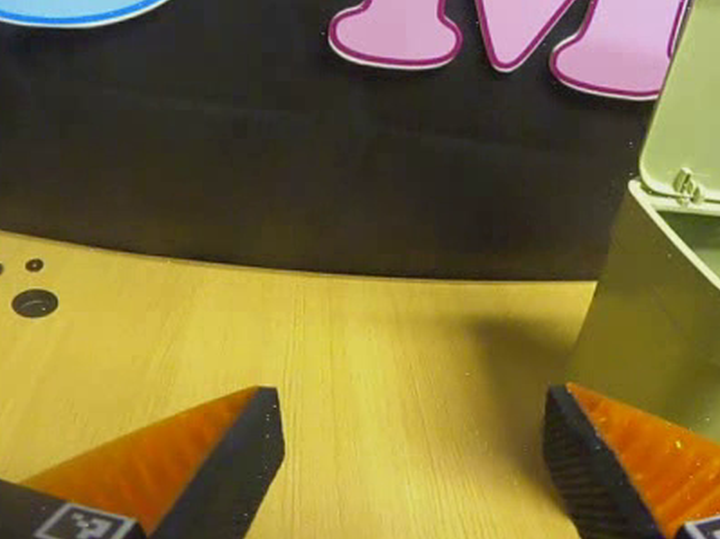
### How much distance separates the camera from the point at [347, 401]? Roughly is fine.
51 cm

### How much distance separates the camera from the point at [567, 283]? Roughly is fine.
70 cm

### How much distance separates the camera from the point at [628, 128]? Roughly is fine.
53 cm

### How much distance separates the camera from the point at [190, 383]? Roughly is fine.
50 cm

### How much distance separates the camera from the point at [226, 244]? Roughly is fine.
61 cm

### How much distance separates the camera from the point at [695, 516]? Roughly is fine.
9 cm

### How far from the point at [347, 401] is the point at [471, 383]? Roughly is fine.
12 cm

